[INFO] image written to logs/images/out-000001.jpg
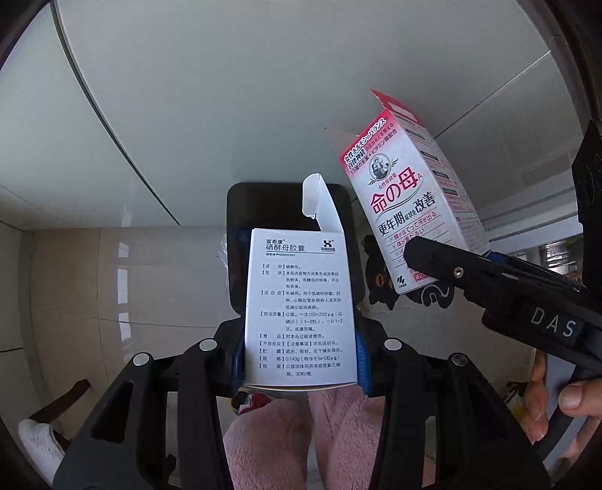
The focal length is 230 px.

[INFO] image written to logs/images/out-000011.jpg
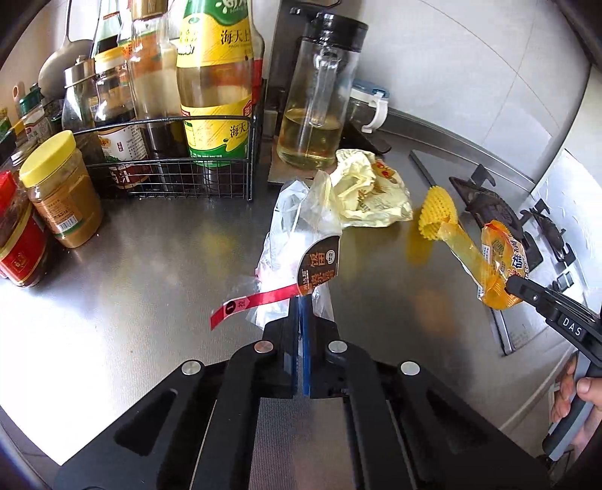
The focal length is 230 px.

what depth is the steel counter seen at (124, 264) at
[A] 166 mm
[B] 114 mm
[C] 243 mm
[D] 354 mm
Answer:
[A]
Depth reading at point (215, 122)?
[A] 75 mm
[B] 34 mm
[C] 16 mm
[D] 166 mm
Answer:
[D]
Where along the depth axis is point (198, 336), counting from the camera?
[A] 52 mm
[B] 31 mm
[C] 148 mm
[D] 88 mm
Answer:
[C]
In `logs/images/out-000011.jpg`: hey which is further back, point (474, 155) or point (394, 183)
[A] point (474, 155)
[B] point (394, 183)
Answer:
[A]
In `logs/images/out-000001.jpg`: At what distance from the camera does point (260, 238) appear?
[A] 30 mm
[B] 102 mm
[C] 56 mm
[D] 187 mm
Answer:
[B]
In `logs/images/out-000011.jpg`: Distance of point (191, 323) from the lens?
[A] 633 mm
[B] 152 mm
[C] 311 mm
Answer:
[B]
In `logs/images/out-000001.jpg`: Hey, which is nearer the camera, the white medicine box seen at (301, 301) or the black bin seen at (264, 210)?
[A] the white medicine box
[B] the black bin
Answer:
[A]
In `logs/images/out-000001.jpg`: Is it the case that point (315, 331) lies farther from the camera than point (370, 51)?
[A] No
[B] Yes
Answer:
[A]
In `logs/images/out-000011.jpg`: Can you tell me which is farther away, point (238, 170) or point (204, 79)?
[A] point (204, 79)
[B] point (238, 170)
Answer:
[B]
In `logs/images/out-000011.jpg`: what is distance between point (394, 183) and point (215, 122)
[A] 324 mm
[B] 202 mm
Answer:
[B]
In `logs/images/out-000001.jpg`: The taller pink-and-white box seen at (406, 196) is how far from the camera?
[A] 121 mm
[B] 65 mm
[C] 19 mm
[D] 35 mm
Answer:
[A]
